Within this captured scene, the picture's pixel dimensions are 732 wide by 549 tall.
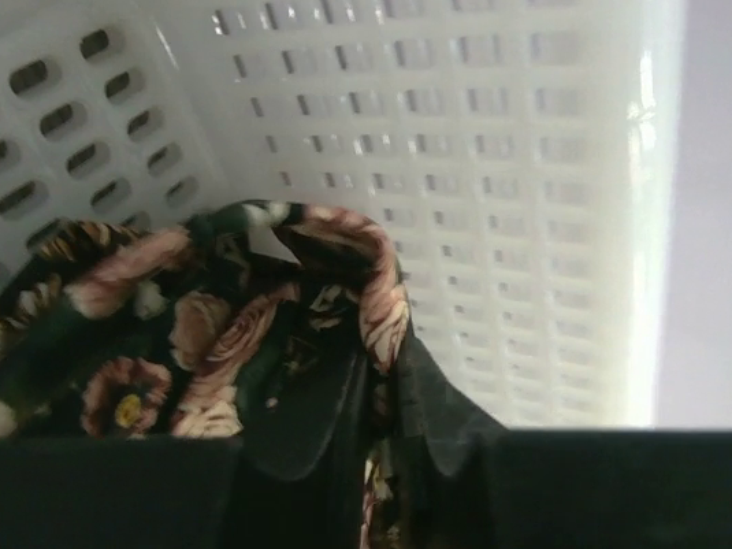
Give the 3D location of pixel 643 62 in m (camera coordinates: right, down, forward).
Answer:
(0.046, -0.035, 0.096)

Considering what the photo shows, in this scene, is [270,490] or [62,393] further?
[62,393]

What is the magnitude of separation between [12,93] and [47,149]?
12 mm

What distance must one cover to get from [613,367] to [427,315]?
0.051 m

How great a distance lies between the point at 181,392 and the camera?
13.5cm

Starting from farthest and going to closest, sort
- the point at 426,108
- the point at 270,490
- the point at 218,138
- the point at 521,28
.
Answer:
the point at 218,138 > the point at 426,108 > the point at 521,28 > the point at 270,490

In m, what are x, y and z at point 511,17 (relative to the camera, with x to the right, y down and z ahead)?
(0.024, -0.043, 0.098)

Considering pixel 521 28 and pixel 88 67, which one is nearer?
pixel 521 28

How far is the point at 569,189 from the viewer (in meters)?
0.119

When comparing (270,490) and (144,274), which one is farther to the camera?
(144,274)

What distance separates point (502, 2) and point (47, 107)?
92mm

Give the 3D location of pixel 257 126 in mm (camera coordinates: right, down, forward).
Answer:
(-25, -35, 141)

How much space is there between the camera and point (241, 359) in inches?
5.54

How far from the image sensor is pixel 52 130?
0.130 meters

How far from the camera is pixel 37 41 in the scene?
0.116 meters

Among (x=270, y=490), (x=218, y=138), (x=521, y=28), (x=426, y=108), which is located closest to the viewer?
(x=270, y=490)

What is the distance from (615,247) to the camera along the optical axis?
12.5 cm

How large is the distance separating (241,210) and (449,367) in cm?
8.0

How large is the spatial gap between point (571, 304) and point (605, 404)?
0.133ft

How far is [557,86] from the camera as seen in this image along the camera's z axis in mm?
104

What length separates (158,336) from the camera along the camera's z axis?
0.132m

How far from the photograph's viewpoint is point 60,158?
0.420 ft

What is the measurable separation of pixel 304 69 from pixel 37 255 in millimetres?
68
